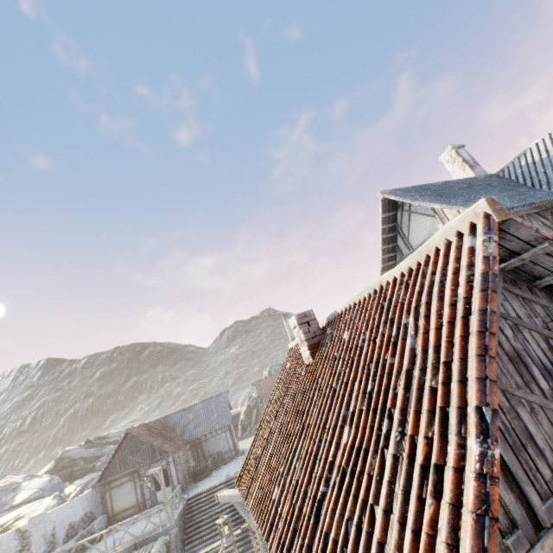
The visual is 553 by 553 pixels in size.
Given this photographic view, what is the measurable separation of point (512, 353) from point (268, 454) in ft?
17.5

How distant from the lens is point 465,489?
1.92 meters

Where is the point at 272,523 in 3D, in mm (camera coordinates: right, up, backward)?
(-62, -3942, -4418)

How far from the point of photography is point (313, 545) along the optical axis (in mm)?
3207

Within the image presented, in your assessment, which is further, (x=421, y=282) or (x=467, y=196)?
(x=467, y=196)

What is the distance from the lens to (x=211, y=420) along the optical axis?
2811 cm

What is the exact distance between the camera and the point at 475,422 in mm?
2025

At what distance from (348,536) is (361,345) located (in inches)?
93.6

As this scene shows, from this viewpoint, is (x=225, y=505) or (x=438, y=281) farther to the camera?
(x=225, y=505)

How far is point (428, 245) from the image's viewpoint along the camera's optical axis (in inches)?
154

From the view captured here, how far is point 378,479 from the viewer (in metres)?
2.69

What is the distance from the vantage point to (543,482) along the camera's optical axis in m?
2.60

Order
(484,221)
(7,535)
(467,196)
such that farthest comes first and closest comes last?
(7,535)
(467,196)
(484,221)

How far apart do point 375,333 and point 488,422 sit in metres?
2.24

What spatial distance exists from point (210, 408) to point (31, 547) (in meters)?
15.2

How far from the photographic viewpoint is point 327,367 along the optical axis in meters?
5.55

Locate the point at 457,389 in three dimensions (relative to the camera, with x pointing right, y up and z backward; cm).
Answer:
(152, -94, -232)

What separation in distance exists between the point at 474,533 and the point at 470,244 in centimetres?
259

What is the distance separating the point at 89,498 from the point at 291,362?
23.0m

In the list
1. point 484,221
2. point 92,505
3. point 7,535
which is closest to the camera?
point 484,221

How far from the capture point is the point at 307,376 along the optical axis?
21.0 feet

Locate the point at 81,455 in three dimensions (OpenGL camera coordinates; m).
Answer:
(-24.58, -22.61, -34.88)

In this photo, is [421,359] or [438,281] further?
[438,281]
